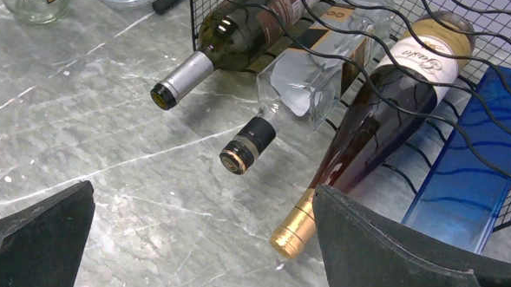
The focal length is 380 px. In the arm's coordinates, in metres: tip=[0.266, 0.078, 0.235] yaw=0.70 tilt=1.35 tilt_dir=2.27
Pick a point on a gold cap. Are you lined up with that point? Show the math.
Gold cap: pixel (294, 231)
Going straight down, the gripper lands at: (201, 277)
Offset right in the picture ≈ 0.080 m
Offset up in the picture ≈ 0.033 m
Picture right, in the arm's axes = (cos(yaw), sin(yaw)) = (cos(0.70), sin(0.70)) = (0.765, 0.644)
Picture up, in the arm's axes = (-sin(yaw), cos(yaw)) = (-0.644, 0.765)
Move = offset right × picture right + offset up × picture up = 0.080 × (0.765, 0.644) + 0.033 × (-0.644, 0.765) = (0.040, 0.077) m
New position = tip + move = (0.266, 0.078) + (0.040, 0.077) = (0.306, 0.155) m
Length of the move = √(0.040² + 0.077²) = 0.087 m
Lined up (within 0.02 m)? 0.087 ≥ 0.02, so no
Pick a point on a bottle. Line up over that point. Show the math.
Bottle: pixel (376, 127)
Going straight down, the gripper lands at: (201, 277)
Offset right in the picture ≈ 0.165 m
Offset up in the picture ≈ 0.131 m
Picture right, in the arm's axes = (cos(yaw), sin(yaw)) = (cos(0.70), sin(0.70)) = (0.765, 0.644)
Picture up, in the arm's axes = (-sin(yaw), cos(yaw)) = (-0.644, 0.765)
Move = offset right × picture right + offset up × picture up = 0.165 × (0.765, 0.644) + 0.131 × (-0.644, 0.765) = (0.042, 0.206) m
New position = tip + move = (0.266, 0.078) + (0.042, 0.206) = (0.308, 0.284) m
Length of the move = √(0.042² + 0.206²) = 0.210 m
Lined up already (within 0.02 m)? 0.210 ≥ 0.02, so no
